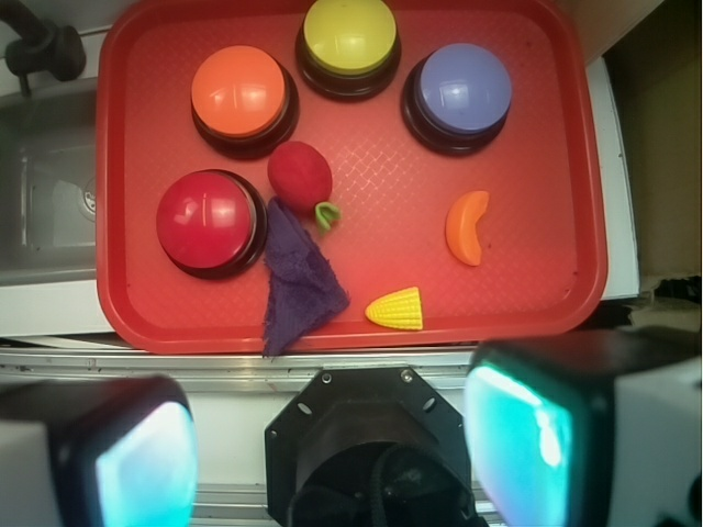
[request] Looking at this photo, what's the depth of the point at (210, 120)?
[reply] 266 mm
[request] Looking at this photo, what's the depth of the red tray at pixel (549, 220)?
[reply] 300 mm
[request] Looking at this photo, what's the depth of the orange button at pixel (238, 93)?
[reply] 263 mm
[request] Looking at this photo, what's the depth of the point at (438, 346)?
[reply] 290 mm
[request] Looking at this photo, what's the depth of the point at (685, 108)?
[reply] 256 mm
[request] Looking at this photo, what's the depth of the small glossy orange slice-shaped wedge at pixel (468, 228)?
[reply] 283 mm
